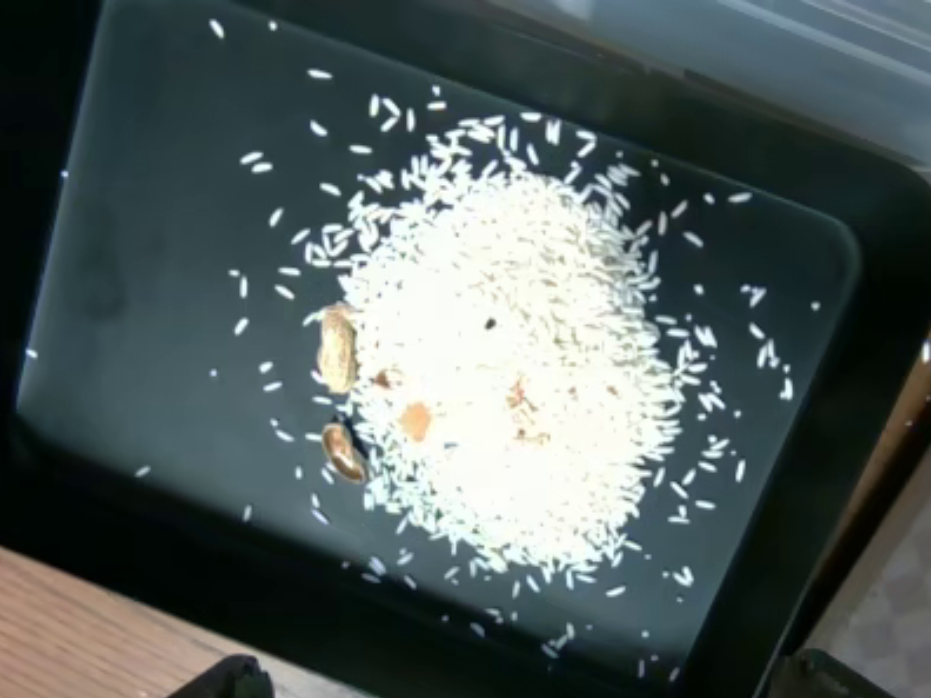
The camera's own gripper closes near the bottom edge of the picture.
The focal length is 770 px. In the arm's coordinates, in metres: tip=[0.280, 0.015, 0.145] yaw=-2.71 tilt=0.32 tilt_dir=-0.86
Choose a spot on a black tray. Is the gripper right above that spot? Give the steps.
Black tray: pixel (22, 435)
Going straight down, the gripper lands at: (556, 458)
Error right in the image ≈ -0.189 m
Error up in the image ≈ 0.001 m
Image right, in the arm's axes = (cos(yaw), sin(yaw)) = (cos(-2.71), sin(-2.71)) = (-0.908, -0.418)
Image up, in the arm's axes = (-sin(yaw), cos(yaw)) = (0.418, -0.908)
Move = error right × image right + error up × image up = -0.189 × (-0.908, -0.418) + 0.001 × (0.418, -0.908) = (0.172, 0.078) m
New position = tip + move = (0.280, 0.015) + (0.172, 0.078) = (0.452, 0.093) m
Distance to move = √(0.172² + 0.078²) = 0.189 m
Lined up (within 0.02 m)? 0.189 ≥ 0.02, so no
